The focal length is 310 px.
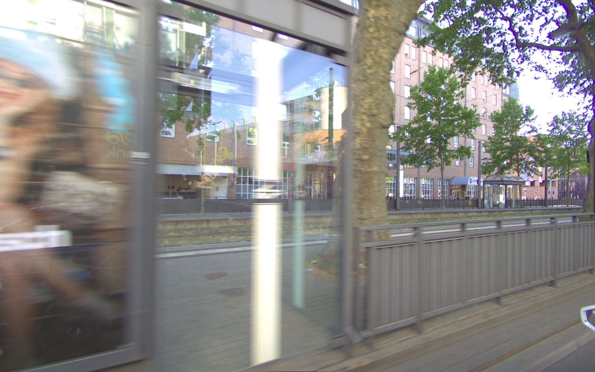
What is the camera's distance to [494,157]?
33185 mm

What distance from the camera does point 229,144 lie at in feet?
94.6

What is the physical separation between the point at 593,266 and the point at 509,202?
106 feet

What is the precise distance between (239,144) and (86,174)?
28671mm

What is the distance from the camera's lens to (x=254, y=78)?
2009 mm

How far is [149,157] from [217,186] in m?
29.0

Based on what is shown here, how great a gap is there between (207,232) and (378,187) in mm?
7664

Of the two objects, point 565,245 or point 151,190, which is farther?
point 565,245

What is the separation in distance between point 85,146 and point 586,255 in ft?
22.3

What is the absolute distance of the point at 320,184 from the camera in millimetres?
34868

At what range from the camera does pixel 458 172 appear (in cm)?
4891

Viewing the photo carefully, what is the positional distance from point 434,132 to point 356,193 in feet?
73.6

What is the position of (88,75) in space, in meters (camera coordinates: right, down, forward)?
(-1.02, -0.52, 1.48)

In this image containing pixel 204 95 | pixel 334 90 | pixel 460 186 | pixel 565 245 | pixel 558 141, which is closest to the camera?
pixel 334 90

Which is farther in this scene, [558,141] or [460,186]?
[460,186]

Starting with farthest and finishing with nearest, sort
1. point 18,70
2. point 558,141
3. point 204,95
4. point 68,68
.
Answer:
point 558,141 > point 204,95 > point 68,68 > point 18,70

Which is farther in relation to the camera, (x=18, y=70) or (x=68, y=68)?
(x=68, y=68)

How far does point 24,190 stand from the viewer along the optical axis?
53.6 inches

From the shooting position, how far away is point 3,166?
1311 mm

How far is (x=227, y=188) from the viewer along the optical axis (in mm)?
28825

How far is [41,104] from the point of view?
1370 mm

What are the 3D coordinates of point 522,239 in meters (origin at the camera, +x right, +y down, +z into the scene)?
(2.82, 0.62, 3.85)

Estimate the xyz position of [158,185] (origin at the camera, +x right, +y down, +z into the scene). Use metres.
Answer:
(-0.81, -0.01, 1.74)
